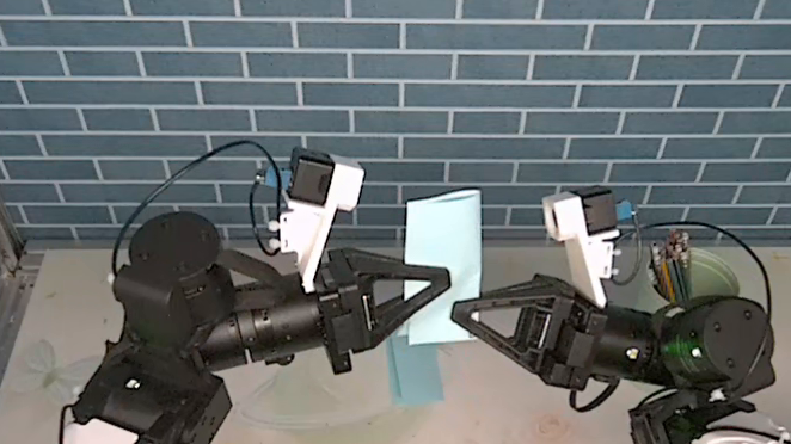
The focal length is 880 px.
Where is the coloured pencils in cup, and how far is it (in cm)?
(668, 260), 98.1 cm
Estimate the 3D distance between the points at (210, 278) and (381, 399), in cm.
54.1
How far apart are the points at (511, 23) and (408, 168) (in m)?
0.240
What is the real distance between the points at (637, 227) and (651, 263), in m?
0.342
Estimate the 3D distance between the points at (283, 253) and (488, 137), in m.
0.582
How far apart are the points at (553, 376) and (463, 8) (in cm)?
52.4
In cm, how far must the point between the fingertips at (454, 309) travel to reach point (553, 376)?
9.0
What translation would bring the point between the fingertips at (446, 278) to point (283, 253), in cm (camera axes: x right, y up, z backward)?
-11.5, 1.6, 3.7
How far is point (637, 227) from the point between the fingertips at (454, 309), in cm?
15.3
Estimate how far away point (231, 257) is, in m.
0.548
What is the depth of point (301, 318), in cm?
60.6
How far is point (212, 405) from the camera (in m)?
0.578
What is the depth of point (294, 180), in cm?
58.4
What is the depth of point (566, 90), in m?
1.075
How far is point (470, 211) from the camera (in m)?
0.637
